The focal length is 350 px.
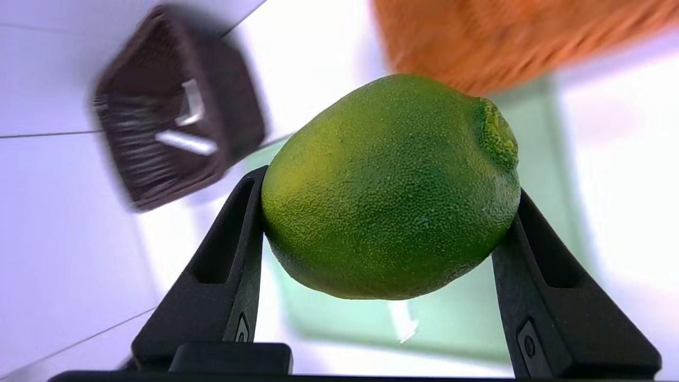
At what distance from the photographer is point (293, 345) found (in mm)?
497

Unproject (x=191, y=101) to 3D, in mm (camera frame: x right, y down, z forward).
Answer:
(-243, -152, 554)

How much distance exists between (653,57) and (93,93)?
0.68 meters

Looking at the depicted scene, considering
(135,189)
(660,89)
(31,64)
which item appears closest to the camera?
(660,89)

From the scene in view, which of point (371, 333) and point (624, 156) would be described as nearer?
point (624, 156)

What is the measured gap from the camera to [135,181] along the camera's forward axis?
1.836ft

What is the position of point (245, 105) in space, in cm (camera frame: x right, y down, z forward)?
(-11.7, -10.8, 41.5)

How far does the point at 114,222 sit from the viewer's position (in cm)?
72.4

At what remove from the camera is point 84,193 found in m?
0.69

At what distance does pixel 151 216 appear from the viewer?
71.4 centimetres

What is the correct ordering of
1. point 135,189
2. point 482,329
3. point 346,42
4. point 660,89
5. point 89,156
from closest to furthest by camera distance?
point 660,89
point 482,329
point 346,42
point 135,189
point 89,156

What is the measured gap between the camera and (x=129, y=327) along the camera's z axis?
72.4cm

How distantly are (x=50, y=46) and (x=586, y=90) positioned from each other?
58.0 centimetres

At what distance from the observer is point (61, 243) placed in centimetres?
64.7

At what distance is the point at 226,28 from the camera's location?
449 millimetres

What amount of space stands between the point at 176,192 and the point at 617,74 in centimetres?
48.1

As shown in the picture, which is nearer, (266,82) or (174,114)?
(266,82)

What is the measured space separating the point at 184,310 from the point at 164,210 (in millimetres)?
680

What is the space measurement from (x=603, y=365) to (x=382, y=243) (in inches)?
1.99

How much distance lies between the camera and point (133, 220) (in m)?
0.75

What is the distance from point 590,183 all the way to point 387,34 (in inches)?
7.55

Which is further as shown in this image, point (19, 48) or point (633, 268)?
point (19, 48)

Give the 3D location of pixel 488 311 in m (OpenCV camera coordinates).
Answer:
(0.135, 0.107, 0.319)
